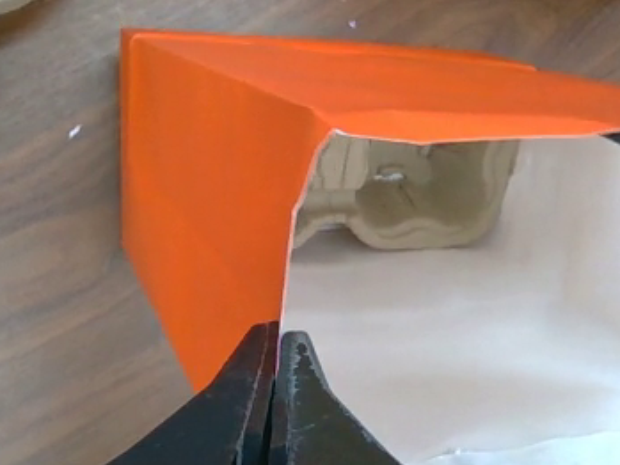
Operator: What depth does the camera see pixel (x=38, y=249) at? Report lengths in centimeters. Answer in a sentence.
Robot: Along the camera's viewing axis, pixel (x=38, y=249) is 37.1 cm out.
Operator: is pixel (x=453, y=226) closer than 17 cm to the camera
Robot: no
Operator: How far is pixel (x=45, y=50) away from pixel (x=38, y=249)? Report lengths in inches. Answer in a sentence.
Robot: distance from pixel (x=45, y=50) to pixel (x=38, y=249) is roughly 4.1 in
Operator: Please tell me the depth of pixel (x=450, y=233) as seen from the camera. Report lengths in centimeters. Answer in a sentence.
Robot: The camera is separated from pixel (x=450, y=233) by 36.8 cm.
